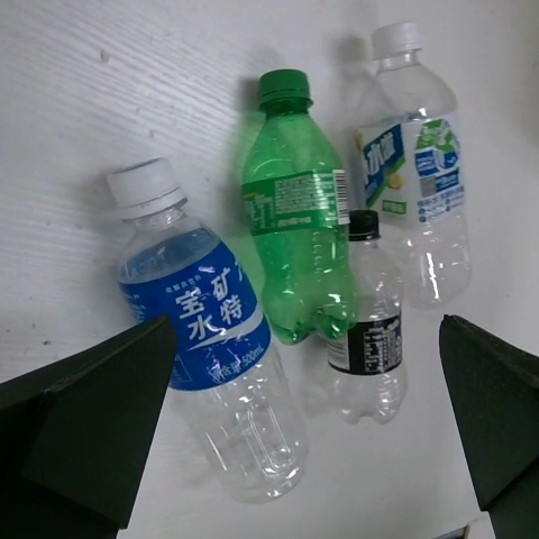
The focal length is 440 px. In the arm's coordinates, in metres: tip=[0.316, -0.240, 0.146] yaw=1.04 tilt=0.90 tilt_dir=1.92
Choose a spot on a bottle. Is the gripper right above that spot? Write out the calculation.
Bottle: pixel (179, 272)
Where the gripper would land: (208, 280)
Error right in the image ≈ -0.012 m
Error up in the image ≈ 0.005 m
Image right, in the arm's axes = (cos(yaw), sin(yaw)) = (cos(1.04), sin(1.04)) = (0.506, 0.862)
Image up, in the arm's axes = (-sin(yaw), cos(yaw)) = (-0.862, 0.506)
Move = error right × image right + error up × image up = -0.012 × (0.506, 0.862) + 0.005 × (-0.862, 0.506) = (-0.010, -0.008) m
Goal = tip + move = (0.316, -0.240) + (-0.010, -0.008) = (0.306, -0.248) m
Length of the move = √((-0.010)² + (-0.008)²) = 0.013 m
Lined up (within 0.02 m)? 0.013 < 0.02, so yes
